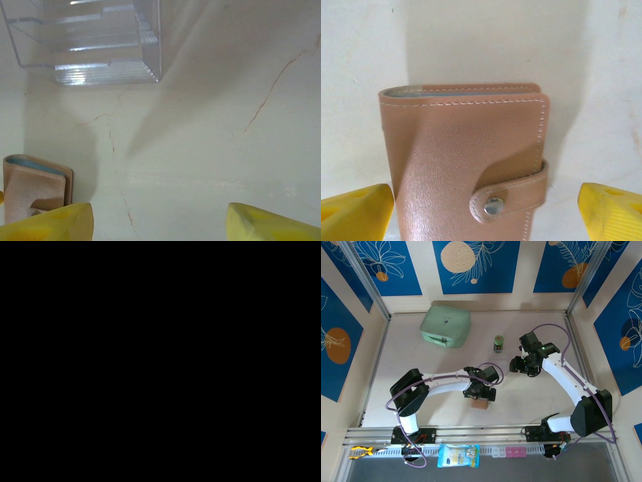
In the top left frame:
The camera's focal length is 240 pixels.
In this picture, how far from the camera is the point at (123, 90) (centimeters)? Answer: Approximately 22.1 centimeters.
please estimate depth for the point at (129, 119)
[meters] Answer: Its depth is about 0.226 meters.
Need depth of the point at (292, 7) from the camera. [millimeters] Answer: About 176 millimeters from the camera.
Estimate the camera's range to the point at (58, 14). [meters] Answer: It's 0.221 meters away.
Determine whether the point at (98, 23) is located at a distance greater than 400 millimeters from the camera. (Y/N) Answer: N
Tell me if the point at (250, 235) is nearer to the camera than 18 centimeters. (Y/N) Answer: Y
